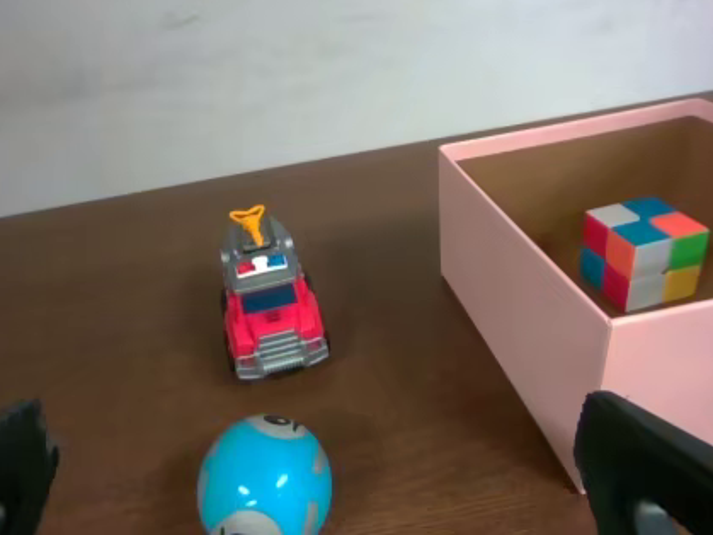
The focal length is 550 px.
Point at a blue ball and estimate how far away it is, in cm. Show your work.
Location: (264, 476)
Edge pixels: (199, 474), (330, 474)
Size in the image = 330 - 199 = 131 px
Actual size ≈ 5.7 cm
Depth = focal length * actual size / size in the image = 550 * 5.7 / 131 = 23.9 cm
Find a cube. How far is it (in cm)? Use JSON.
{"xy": [645, 254], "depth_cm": 33.0}
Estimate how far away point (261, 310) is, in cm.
33.5
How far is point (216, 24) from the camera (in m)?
0.555
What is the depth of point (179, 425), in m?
0.325
